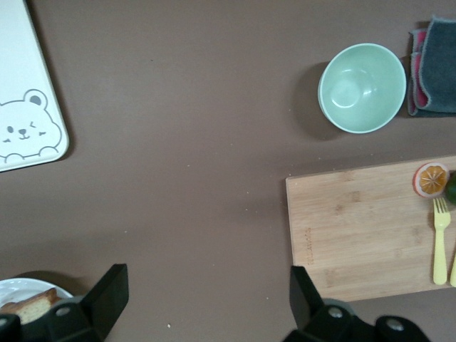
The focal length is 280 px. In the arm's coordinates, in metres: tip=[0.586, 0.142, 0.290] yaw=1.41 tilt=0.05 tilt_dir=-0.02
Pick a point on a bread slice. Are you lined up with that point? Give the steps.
Bread slice: at (30, 309)
Spot straight below the gripper: (220, 179)
Gap right in the image ≈ -0.297 m
Gap up in the image ≈ -0.190 m
Image right, in the arm's axes = (cos(yaw), sin(yaw)) = (cos(1.41), sin(1.41)) = (0.160, 0.987)
Image up, in the arm's axes = (-sin(yaw), cos(yaw)) = (-0.987, 0.160)
Move = gap right × image right + gap up × image up = -0.297 × (0.160, 0.987) + (-0.190) × (-0.987, 0.160) = (0.140, -0.324) m
Goal = tip + move = (0.586, 0.142) + (0.140, -0.324) = (0.726, -0.182) m
Length of the move = √(0.140² + (-0.324)²) = 0.353 m
Lined up (within 0.02 m)? 0.353 ≥ 0.02, so no
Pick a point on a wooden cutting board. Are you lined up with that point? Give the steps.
Wooden cutting board: at (361, 226)
Spot straight below the gripper: (220, 179)
Gap right in the image ≈ 0.235 m
Gap up in the image ≈ -0.082 m
Image right, in the arm's axes = (cos(yaw), sin(yaw)) = (cos(1.41), sin(1.41)) = (0.160, 0.987)
Image up, in the arm's axes = (-sin(yaw), cos(yaw)) = (-0.987, 0.160)
Move = gap right × image right + gap up × image up = 0.235 × (0.160, 0.987) + (-0.082) × (-0.987, 0.160) = (0.119, 0.219) m
Goal = tip + move = (0.586, 0.142) + (0.119, 0.219) = (0.705, 0.361) m
Length of the move = √(0.119² + 0.219²) = 0.249 m
Lined up (within 0.02 m)? 0.249 ≥ 0.02, so no
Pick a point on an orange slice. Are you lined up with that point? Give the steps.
Orange slice: at (431, 177)
Spot straight below the gripper: (220, 179)
Gap right in the image ≈ 0.340 m
Gap up in the image ≈ 0.000 m
Image right, in the arm's axes = (cos(yaw), sin(yaw)) = (cos(1.41), sin(1.41)) = (0.160, 0.987)
Image up, in the arm's axes = (-sin(yaw), cos(yaw)) = (-0.987, 0.160)
Move = gap right × image right + gap up × image up = 0.340 × (0.160, 0.987) + 0.000 × (-0.987, 0.160) = (0.054, 0.336) m
Goal = tip + move = (0.586, 0.142) + (0.054, 0.336) = (0.640, 0.478) m
Length of the move = √(0.054² + 0.336²) = 0.340 m
Lined up (within 0.02 m)? 0.340 ≥ 0.02, so no
